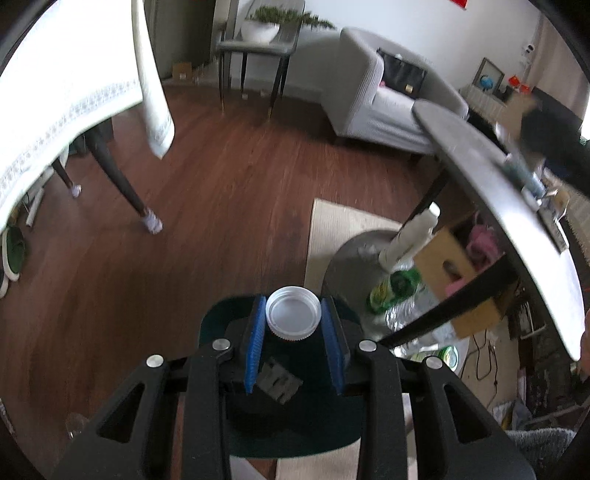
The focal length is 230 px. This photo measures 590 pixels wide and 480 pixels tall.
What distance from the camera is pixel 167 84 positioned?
4.581 ft

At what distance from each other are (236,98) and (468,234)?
1.555 meters

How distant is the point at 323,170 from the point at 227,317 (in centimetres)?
78.9

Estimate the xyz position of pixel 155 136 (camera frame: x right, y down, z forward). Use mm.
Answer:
(-284, -222, 365)

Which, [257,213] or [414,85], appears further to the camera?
[414,85]

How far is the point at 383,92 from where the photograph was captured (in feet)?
2.650

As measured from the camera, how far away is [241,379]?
0.064m

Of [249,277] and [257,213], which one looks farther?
[257,213]

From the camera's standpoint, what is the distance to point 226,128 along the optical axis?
1.024 metres

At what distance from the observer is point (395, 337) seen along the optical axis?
29.7 cm

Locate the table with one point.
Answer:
(509, 207)

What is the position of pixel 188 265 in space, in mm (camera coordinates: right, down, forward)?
(-297, 58, 592)

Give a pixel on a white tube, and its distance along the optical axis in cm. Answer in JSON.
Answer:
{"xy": [409, 240], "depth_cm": 45.0}

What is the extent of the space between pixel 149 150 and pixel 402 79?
1378mm

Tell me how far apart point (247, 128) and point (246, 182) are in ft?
1.444

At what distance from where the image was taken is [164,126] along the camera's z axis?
0.362 m

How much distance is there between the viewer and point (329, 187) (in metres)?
0.888

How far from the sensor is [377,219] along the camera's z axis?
2.753 ft

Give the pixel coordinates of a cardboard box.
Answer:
(465,281)

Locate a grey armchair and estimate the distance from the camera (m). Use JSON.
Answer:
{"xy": [384, 107], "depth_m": 0.825}

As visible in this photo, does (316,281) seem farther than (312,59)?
No

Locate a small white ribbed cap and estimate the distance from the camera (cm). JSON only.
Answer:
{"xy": [293, 315], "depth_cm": 10.8}

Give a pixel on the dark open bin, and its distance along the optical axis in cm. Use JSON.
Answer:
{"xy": [295, 417], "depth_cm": 38.9}
